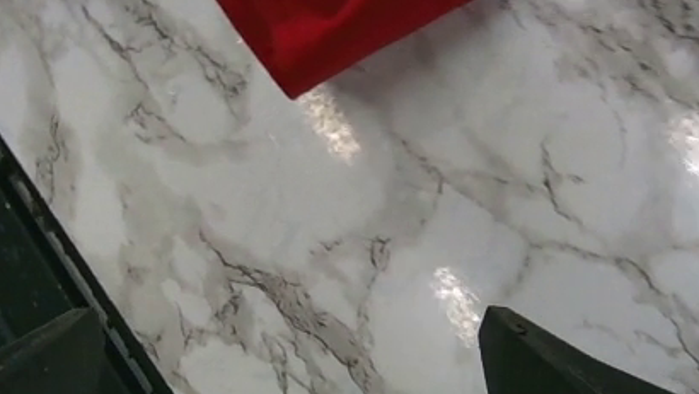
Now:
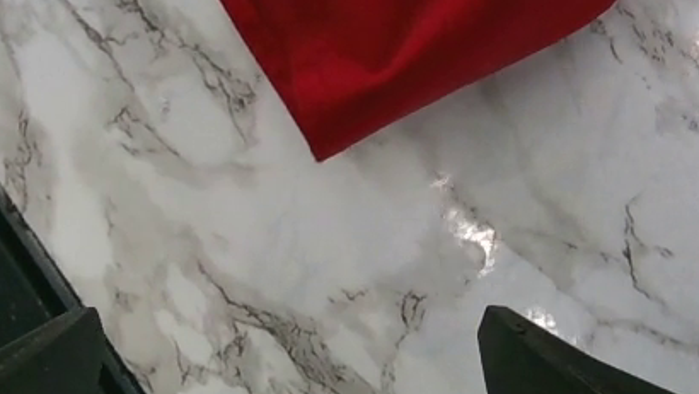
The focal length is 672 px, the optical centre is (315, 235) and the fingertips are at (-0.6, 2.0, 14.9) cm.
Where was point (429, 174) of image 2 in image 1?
[386, 134]
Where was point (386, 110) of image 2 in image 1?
[342, 56]
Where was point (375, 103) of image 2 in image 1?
[334, 49]
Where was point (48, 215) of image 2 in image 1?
[71, 204]
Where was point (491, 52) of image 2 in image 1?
[418, 8]
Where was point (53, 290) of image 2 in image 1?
[71, 278]
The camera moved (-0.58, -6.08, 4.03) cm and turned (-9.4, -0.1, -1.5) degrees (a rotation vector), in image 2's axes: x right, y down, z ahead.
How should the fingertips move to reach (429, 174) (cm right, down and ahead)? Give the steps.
Match in image 1: (386, 134)
Lens distortion: small
Without the rotation = (386, 134) rotated by (9.4, 0.1, 1.5) degrees = (394, 19)
Disparity in y = 19 - 174 = -155 px
Pixels from centre = 19 - 235 = -216 px
Depth = (focal length * move down - pixels from centre * move ahead) / disparity = (672 * (-6.08) - (-216) * 4.03) / (-155) = (-4085.76 - (-870.48)) / (-155) = -3215.28 / (-155) = 20.7 cm
Right of the camera = (x - centre x) * depth / focal length = (429 - 315) * 20.7 / 672 = 3.5 cm
Down from the camera = (y - centre y) * depth / focal length = (174 - 235) * 20.7 / 672 = -1.9 cm
Offset = (right, down, depth) - fingertips = (3.5, -1.9, 20.7) - (-0.6, 2.0, 14.9) = (4.1, -3.9, 5.8) cm
Between the fingers? no
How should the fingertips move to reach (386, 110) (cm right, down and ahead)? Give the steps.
Match in image 1: (342, 56)
Lens distortion: small
Without the rotation = (342, 56) rotated by (9.4, 0.1, 1.5) degrees = (351, -68)
Disparity in y = -68 - 110 = -178 px
Pixels from centre = -68 - 235 = -303 px
Depth = (focal length * move down - pixels from centre * move ahead) / disparity = (672 * (-6.08) - (-303) * 4.03) / (-178) = (-4085.76 - (-1221.09)) / (-178) = -2864.67 / (-178) = 16.1 cm
Right of the camera = (x - centre x) * depth / focal length = (386 - 315) * 16.1 / 672 = 1.7 cm
Down from the camera = (y - centre y) * depth / focal length = (110 - 235) * 16.1 / 672 = -3.0 cm
Offset = (right, down, depth) - fingertips = (1.7, -3.0, 16.1) - (-0.6, 2.0, 14.9) = (2.3, -5.0, 1.2) cm
Between the fingers? no
